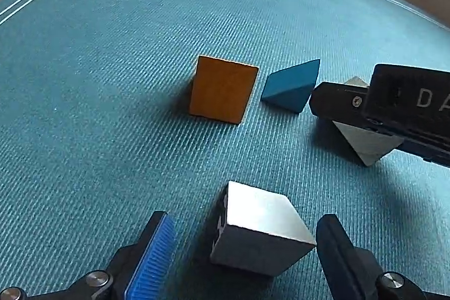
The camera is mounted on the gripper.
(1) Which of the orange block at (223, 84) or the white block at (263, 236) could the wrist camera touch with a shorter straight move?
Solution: the white block
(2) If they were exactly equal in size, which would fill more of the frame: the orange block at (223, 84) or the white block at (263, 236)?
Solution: the white block
